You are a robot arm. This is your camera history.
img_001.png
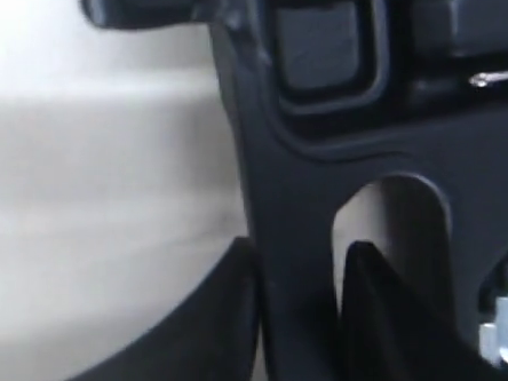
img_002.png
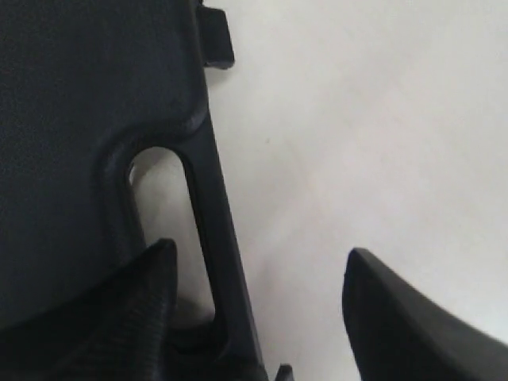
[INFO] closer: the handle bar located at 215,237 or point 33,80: point 33,80
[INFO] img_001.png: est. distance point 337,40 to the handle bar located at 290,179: 2.7 centimetres
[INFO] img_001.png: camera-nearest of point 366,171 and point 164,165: point 366,171
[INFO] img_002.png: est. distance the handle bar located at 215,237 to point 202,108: 5.0 centimetres
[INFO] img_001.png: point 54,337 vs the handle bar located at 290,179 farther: point 54,337
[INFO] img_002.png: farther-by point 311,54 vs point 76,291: 8.5 centimetres
